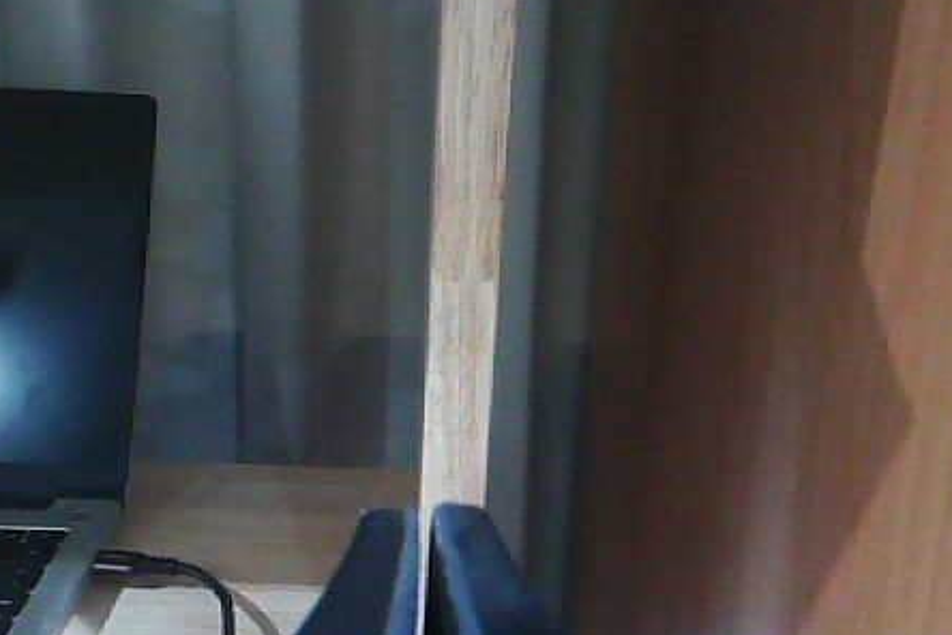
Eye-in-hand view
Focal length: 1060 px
Tell me the sideways distance I'd have to cover to line up with the shelf post at (479, 161). I need it in inches. Answer in a sentence.
It comes to 0.6 inches to the right.
The shelf post at (479, 161): how far in front of the fingers, along the direction the hand points? I need it in inches. Tell me briefly.
Around 6.1 inches forward.
